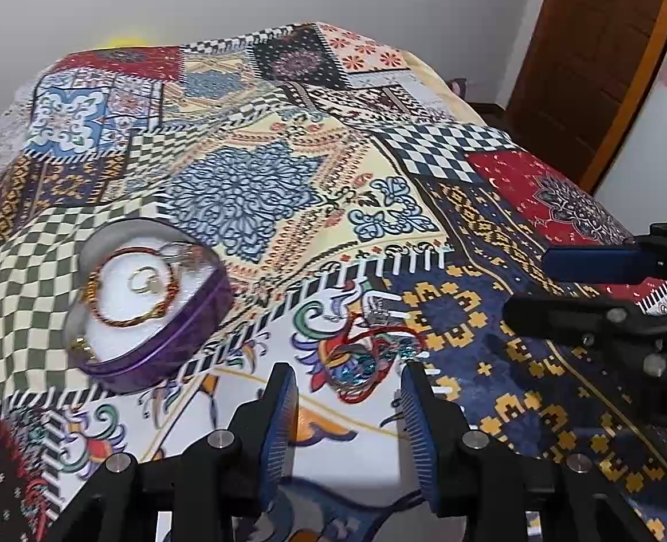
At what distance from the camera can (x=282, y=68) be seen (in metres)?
0.57

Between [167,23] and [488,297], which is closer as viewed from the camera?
[488,297]

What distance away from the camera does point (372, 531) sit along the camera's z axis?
0.300 feet

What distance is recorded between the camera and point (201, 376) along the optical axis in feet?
0.55

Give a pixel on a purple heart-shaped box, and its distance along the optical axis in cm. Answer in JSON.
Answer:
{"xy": [149, 305], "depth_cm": 17.0}

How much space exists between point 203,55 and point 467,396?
2.373 feet

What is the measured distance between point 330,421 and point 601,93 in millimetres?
1918

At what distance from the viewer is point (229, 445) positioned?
0.07 meters

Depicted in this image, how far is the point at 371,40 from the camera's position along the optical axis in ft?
1.99

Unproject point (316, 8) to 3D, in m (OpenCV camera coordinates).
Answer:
(-0.083, -1.043, 1.115)

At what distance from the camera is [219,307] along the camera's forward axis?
186mm

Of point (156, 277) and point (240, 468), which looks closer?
point (240, 468)

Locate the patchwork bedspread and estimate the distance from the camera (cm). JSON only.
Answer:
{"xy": [257, 190], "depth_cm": 24.8}

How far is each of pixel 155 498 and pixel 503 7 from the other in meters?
2.19

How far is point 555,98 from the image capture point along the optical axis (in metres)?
1.47

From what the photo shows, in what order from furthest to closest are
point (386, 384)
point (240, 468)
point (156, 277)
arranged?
point (156, 277) > point (386, 384) > point (240, 468)

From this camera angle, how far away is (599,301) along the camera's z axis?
9.3 cm

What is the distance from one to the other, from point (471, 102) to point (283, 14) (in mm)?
1267

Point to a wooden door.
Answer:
[607,30]

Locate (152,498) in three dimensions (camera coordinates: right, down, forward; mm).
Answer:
(-43, 52, 61)
